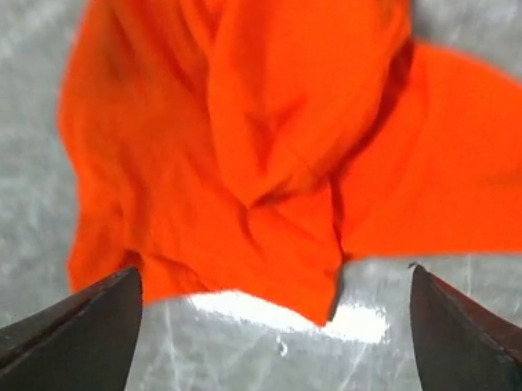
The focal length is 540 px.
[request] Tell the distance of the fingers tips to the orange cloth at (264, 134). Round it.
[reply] 18cm
